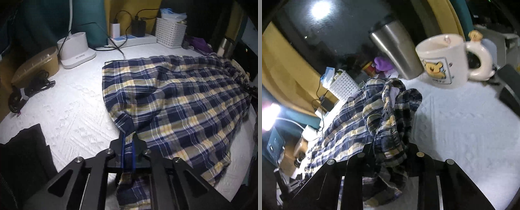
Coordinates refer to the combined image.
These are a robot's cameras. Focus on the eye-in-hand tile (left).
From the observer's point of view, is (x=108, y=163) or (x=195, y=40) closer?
(x=108, y=163)

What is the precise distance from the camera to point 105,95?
14.5cm

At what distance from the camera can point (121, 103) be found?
131mm

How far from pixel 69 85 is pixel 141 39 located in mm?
291

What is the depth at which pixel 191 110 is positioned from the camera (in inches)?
5.36

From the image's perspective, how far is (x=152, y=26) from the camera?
30.4 cm

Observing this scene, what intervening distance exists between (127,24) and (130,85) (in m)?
0.296

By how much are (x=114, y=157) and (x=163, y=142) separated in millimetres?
67

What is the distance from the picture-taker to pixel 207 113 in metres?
0.130

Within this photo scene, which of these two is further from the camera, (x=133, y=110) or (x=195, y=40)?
(x=195, y=40)

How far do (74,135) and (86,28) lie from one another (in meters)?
0.288

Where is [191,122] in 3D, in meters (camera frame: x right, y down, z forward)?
(0.092, 0.023, 0.124)

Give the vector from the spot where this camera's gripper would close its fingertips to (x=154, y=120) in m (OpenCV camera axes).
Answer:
(0.035, -0.016, 0.001)

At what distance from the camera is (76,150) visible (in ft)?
0.362

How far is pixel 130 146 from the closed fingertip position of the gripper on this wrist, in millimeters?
28

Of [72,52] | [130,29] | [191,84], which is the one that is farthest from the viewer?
[130,29]

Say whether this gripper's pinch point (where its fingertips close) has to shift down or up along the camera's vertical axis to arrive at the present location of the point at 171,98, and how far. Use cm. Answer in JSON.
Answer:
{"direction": "up", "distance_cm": 4.8}

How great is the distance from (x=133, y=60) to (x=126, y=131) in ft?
0.472

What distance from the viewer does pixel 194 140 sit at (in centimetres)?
10.8

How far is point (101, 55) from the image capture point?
24.9 centimetres

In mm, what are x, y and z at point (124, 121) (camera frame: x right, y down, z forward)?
(-5, 18, 120)

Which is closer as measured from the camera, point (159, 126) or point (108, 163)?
point (108, 163)

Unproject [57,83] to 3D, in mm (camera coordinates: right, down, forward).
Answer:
(-163, -52, 177)

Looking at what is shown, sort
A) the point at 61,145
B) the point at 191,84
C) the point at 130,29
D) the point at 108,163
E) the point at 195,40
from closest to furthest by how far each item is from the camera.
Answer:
1. the point at 108,163
2. the point at 61,145
3. the point at 191,84
4. the point at 130,29
5. the point at 195,40

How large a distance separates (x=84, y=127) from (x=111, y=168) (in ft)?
0.278

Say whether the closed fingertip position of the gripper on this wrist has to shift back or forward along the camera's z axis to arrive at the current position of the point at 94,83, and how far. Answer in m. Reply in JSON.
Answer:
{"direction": "forward", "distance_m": 0.049}

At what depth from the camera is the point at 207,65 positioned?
204 millimetres
